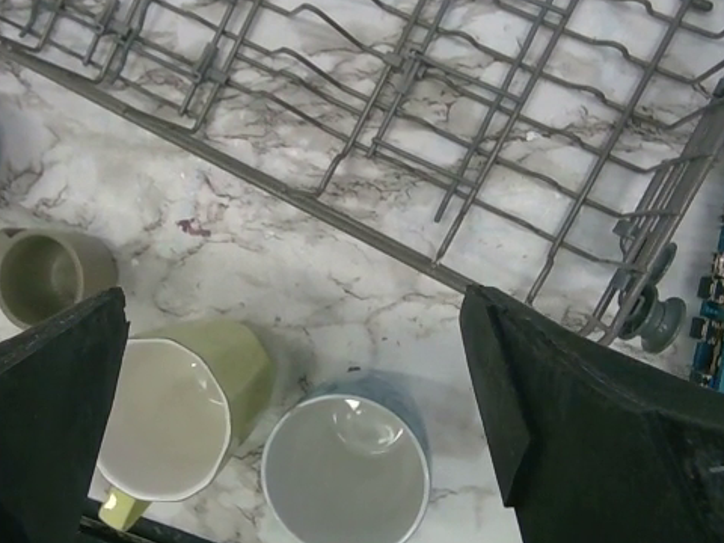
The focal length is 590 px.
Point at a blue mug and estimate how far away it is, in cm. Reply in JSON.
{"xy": [347, 466], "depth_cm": 35.1}
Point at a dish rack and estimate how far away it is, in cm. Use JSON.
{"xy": [490, 64], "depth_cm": 37.0}
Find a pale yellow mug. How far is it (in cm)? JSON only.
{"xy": [189, 414], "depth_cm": 31.9}
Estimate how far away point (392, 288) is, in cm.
38.3
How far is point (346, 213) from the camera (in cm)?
39.0
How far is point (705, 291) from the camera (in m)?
0.329
